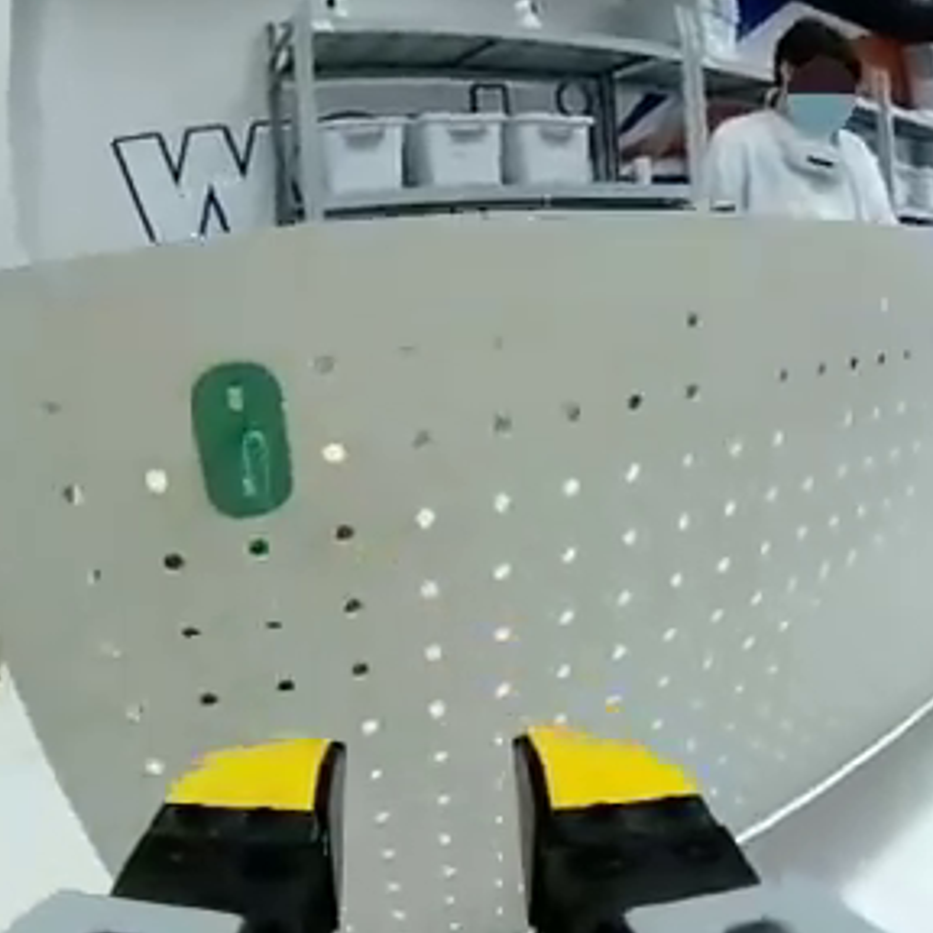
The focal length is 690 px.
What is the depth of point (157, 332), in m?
0.172
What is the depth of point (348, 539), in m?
0.204
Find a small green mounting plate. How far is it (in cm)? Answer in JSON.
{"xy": [238, 400], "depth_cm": 18.3}
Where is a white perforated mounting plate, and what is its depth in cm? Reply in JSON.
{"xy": [681, 484], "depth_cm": 24.2}
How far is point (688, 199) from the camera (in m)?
2.398
